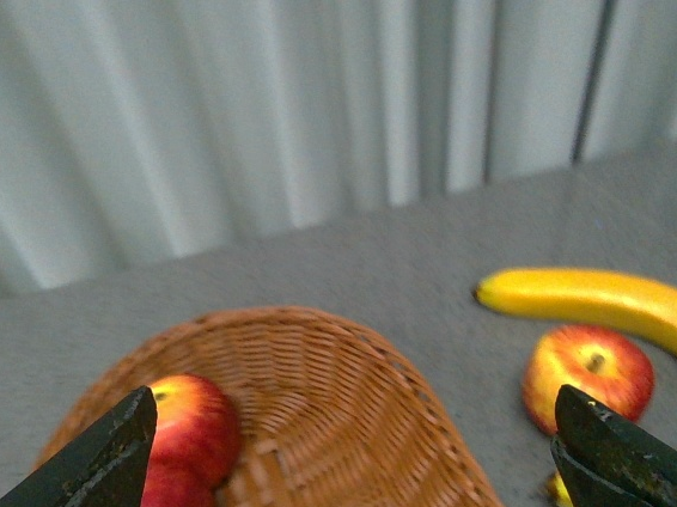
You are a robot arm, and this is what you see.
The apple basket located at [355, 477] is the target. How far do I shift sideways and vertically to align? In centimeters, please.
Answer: 2.4 centimeters to the right, 17.9 centimeters down
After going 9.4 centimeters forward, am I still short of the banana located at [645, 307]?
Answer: yes
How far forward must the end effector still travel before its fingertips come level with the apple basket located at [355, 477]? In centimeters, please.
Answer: 12.3 centimeters
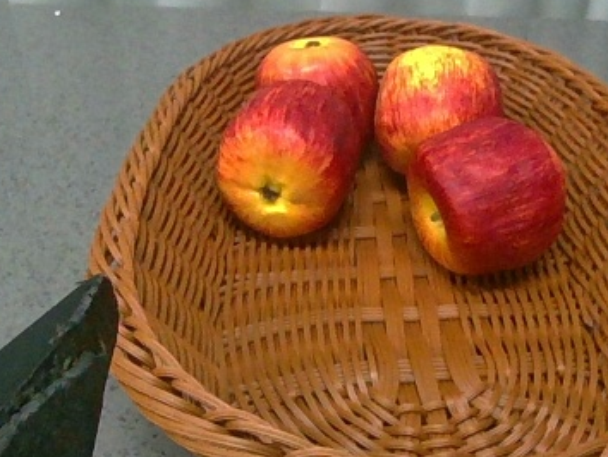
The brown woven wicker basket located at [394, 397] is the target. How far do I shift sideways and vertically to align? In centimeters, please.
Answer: 1.5 centimeters to the right, 14.3 centimeters down
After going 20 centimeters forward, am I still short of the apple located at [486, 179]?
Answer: no
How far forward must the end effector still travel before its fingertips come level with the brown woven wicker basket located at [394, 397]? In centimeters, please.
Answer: 9.8 centimeters
